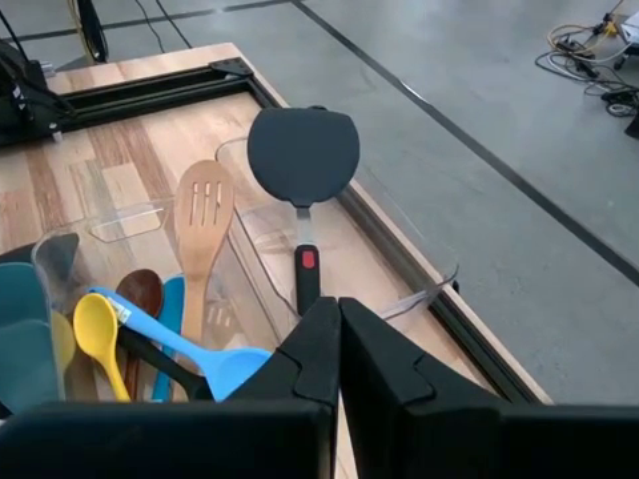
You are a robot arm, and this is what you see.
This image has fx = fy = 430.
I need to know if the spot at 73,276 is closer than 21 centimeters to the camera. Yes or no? No.
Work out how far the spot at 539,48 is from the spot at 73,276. 3400 millimeters.
